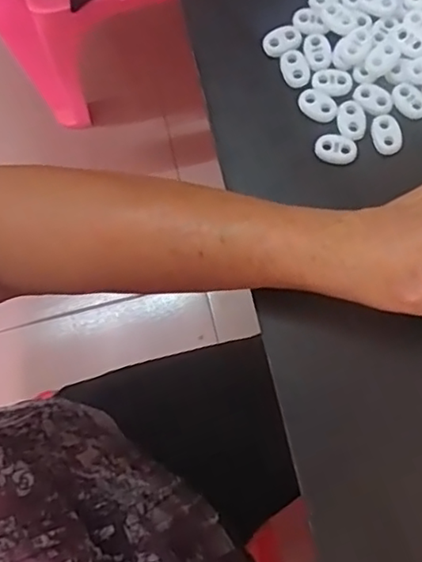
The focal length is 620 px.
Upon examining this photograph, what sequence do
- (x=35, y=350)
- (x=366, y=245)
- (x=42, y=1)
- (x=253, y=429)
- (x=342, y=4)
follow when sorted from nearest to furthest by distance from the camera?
(x=366, y=245) → (x=342, y=4) → (x=253, y=429) → (x=42, y=1) → (x=35, y=350)

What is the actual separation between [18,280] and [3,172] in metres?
0.054

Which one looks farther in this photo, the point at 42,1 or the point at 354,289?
the point at 42,1

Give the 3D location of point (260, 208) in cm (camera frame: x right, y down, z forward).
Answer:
(2.3, -3.4, 28.6)

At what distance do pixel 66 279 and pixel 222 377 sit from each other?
0.975ft

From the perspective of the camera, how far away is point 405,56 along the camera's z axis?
0.332m

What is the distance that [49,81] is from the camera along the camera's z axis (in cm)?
115.9

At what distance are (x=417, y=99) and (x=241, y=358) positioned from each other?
0.325 metres

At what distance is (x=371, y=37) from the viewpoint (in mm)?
335

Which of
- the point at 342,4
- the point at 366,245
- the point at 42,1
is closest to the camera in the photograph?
the point at 366,245

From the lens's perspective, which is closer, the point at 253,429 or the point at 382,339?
the point at 382,339

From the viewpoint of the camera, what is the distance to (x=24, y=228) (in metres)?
0.310

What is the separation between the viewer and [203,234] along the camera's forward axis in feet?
0.926

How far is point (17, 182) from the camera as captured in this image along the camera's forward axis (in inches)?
12.35

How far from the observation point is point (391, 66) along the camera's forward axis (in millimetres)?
332

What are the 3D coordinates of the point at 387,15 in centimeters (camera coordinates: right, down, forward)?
(10.0, -15.2, 33.8)

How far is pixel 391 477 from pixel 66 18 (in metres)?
0.830

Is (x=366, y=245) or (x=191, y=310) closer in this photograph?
(x=366, y=245)

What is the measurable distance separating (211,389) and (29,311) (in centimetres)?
63.1

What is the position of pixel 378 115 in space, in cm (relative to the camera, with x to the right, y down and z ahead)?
(9.2, -9.2, 33.2)

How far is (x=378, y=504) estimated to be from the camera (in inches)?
12.58

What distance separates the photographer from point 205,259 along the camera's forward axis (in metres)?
0.285

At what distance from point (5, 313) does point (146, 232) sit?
35.23 inches
